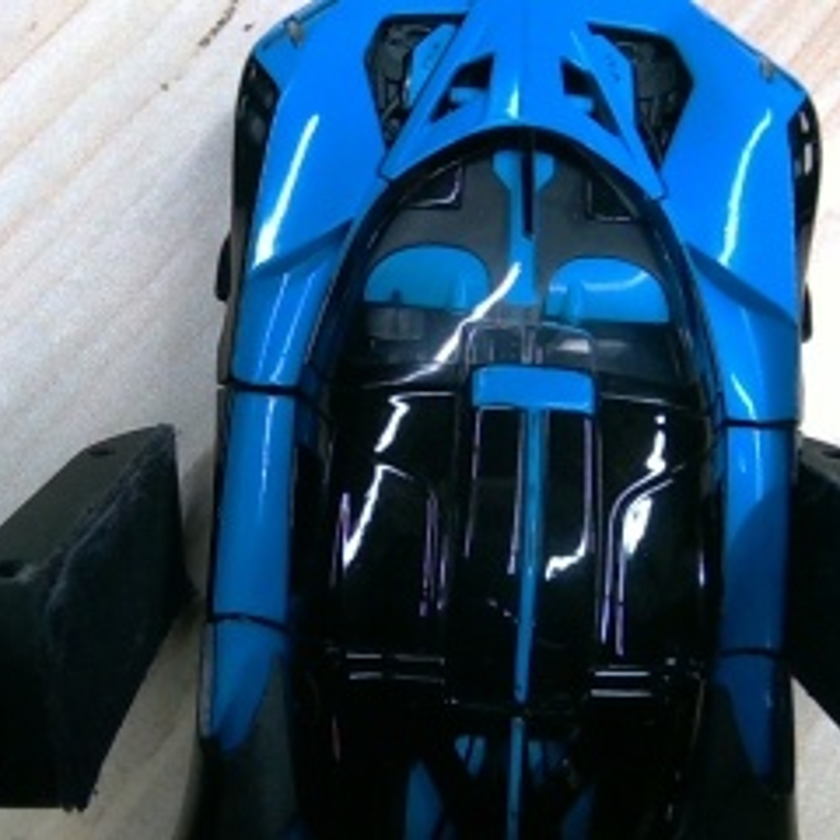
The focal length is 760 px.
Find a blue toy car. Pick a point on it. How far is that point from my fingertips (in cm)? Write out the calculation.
Where the fingertips would meet: pixel (453, 470), depth ≈ 11.4 cm
Blue toy car: pixel (530, 166), depth ≈ 7.5 cm
Ahead = object depth - fingertip depth = 7.5 - 11.4 = -3.9 cm
Right of the fingertips ≈ 0.4 cm
Down from the fingertips ≈ -3.3 cm
Total distance = sqrt(ahead^2 + right^2 + down^2) = sqrt((-3.9)^2 + 0.4^2 + (-3.3)^2) = 5.1 cm
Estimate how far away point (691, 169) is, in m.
0.083
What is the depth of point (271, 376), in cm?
7.2
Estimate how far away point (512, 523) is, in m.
0.066
